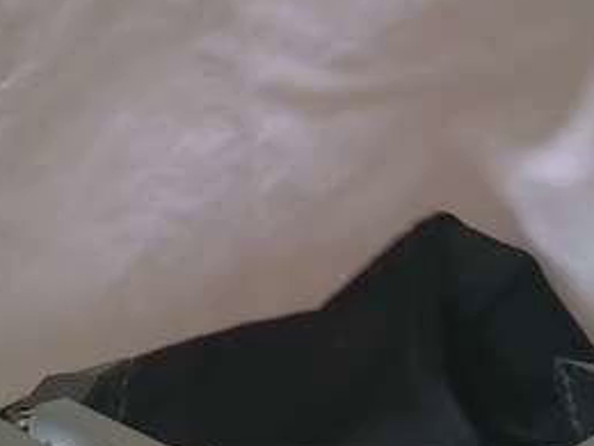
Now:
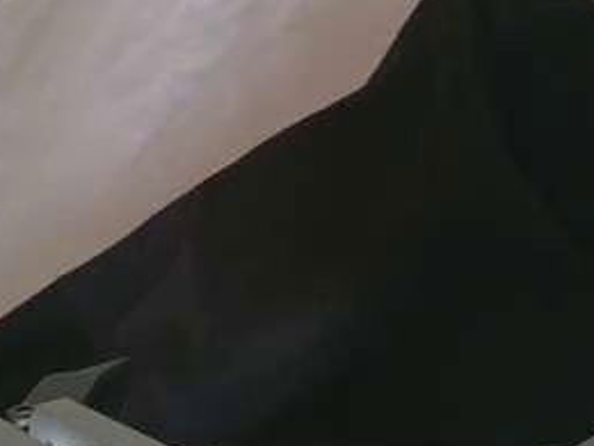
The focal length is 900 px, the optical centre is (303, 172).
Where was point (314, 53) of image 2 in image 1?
[295, 228]
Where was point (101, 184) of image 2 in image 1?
[82, 299]
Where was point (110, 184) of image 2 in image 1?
[91, 301]
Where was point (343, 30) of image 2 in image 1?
[323, 215]
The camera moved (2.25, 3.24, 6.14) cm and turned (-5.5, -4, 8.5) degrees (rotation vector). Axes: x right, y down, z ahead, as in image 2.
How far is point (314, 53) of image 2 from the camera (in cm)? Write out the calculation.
Same point in image 1: (295, 228)
Lens distortion: small
Without the rotation = (295, 228) rotated by (5.5, 4, -8.5) degrees = (360, 138)
Disparity in y = 138 - 53 = 85 px
Pixels from centre = 138 - 172 = -34 px
Depth = (focal length * move down - pixels from centre * move ahead) / disparity = (900 * 3.24 - (-34) * 6.14) / 85 = (2916 - (-208.76)) / 85 = 3124.76 / 85 = 36.8 cm
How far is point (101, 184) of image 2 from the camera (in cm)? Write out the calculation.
Same point in image 1: (82, 299)
Lens distortion: small
Without the rotation = (82, 299) rotated by (5.5, 4, -8.5) degrees = (164, 237)
Disparity in x = 164 - 101 = 63 px
Pixels from centre = 164 - 303 = -139 px
Depth = (focal length * move right - pixels from centre * move ahead) / disparity = (900 * 2.25 - (-139) * 6.14) / 63 = (2025 - (-853.46)) / 63 = 2878.46 / 63 = 45.7 cm
